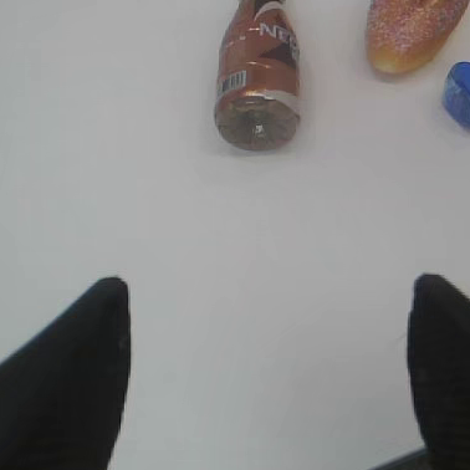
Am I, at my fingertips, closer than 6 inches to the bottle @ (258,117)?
no

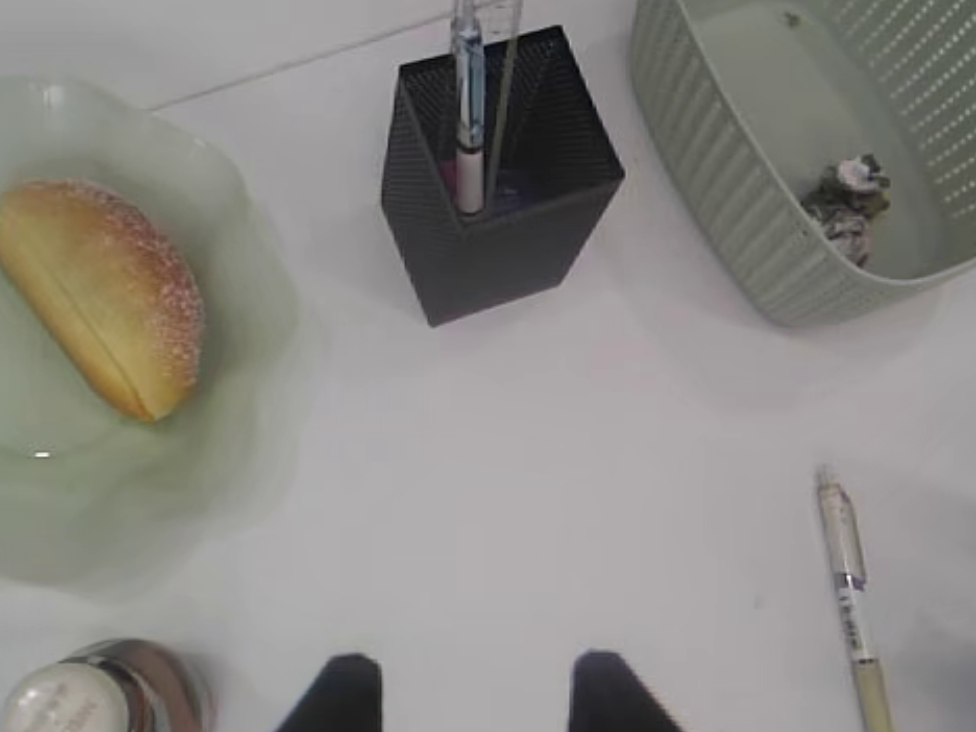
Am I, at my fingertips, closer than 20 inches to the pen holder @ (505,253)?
yes

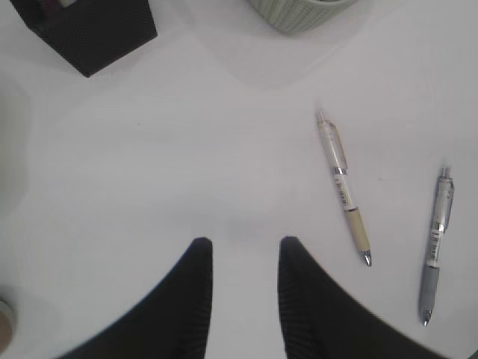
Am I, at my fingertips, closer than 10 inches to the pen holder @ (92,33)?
yes

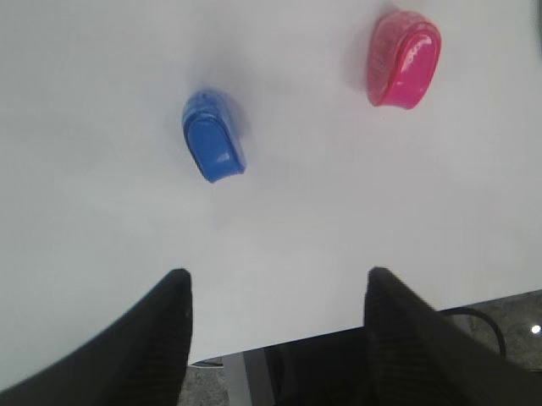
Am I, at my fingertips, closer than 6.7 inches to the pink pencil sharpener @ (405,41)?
yes

